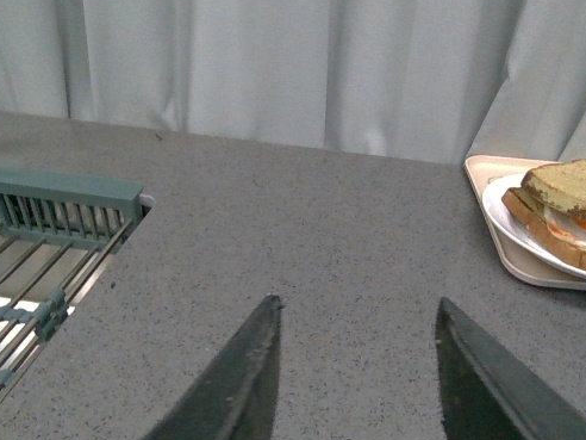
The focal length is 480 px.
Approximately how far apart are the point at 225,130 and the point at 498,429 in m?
0.672

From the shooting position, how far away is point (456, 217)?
56.0 centimetres

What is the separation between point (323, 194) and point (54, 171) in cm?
33.4

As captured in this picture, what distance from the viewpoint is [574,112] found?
629mm

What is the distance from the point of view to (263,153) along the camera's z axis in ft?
2.236

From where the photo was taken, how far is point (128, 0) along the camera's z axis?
0.631m

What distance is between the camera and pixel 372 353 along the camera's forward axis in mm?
378

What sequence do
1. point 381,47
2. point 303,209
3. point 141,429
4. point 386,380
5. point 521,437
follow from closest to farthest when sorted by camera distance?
point 521,437, point 141,429, point 386,380, point 303,209, point 381,47

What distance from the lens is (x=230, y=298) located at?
0.424 m

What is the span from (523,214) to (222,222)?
326mm

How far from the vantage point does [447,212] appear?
0.569m

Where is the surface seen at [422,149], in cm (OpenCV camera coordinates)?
(18.3, -10.0, 66.9)

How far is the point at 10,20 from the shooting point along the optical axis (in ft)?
2.200

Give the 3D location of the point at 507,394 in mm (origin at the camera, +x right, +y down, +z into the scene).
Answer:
(32, 26, 68)

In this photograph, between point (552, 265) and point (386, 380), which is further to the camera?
point (552, 265)

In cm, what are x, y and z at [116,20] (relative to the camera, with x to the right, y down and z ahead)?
(-23.9, -26.9, 64.8)

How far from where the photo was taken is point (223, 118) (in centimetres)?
69.9

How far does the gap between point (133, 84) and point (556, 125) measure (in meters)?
0.601

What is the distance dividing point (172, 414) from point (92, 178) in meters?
0.570

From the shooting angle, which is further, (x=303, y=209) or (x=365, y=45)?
(x=365, y=45)

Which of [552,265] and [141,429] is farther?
[552,265]

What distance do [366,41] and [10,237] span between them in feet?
1.678

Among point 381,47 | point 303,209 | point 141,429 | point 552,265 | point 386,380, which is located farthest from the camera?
point 381,47
